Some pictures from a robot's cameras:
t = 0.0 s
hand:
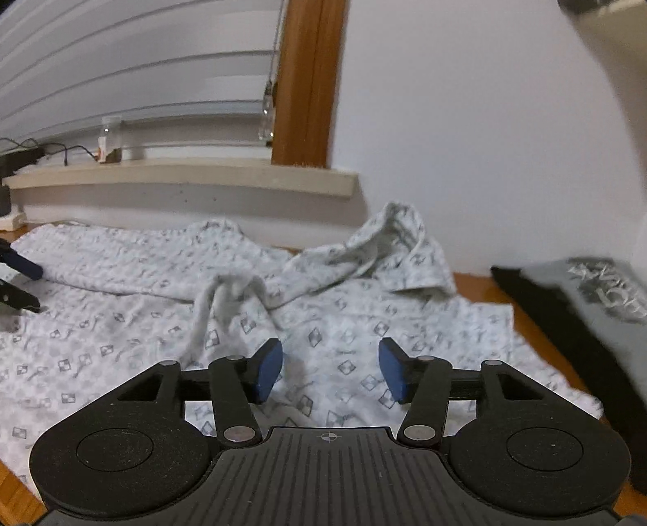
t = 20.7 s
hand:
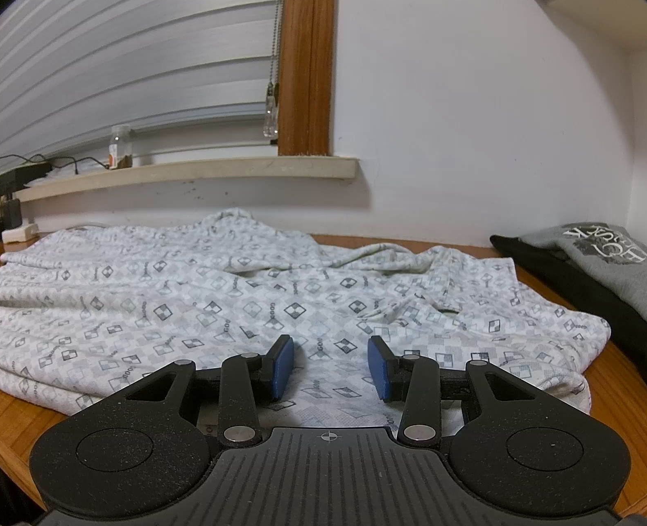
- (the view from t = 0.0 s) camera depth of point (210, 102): 0.426 metres
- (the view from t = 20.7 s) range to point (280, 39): 0.372 metres
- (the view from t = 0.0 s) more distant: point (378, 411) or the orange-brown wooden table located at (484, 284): the orange-brown wooden table located at (484, 284)
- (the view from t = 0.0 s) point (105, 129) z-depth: 0.409 metres
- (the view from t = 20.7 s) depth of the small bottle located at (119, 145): 0.455 metres
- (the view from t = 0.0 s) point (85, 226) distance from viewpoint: 0.401 metres
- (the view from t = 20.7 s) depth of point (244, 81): 0.449 metres
